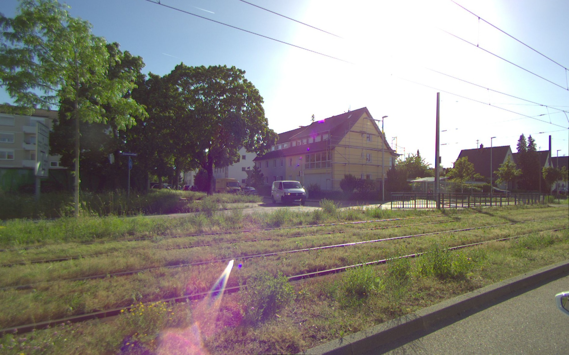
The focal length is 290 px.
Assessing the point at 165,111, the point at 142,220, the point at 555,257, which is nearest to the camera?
the point at 555,257

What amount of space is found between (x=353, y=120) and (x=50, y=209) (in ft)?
109

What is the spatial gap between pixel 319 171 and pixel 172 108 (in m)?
21.8

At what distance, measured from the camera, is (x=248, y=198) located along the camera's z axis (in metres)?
26.0

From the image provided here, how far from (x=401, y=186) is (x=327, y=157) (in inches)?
399

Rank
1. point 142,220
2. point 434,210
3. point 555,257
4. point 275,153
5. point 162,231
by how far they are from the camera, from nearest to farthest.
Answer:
point 555,257 → point 162,231 → point 142,220 → point 434,210 → point 275,153

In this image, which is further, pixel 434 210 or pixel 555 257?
pixel 434 210

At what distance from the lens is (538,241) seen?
6.95 meters

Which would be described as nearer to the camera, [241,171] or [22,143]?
[22,143]

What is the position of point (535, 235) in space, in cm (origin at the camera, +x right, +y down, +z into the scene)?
(617, 133, 724)

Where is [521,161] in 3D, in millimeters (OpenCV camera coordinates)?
(46121, -3347, 57384)

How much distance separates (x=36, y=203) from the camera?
530 inches

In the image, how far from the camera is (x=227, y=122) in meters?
23.3

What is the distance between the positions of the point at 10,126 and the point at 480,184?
253 ft

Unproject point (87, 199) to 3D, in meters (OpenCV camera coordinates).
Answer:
(-9.93, 0.96, 14.56)

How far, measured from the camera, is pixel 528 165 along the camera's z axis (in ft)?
181

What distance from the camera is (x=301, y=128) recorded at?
1997 inches

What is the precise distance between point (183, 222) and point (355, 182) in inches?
940

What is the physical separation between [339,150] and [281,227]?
2975 centimetres

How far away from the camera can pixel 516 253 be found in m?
5.72

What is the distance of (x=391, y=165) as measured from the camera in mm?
39195

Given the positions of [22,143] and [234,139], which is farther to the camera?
[22,143]

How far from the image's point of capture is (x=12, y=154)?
5039 centimetres
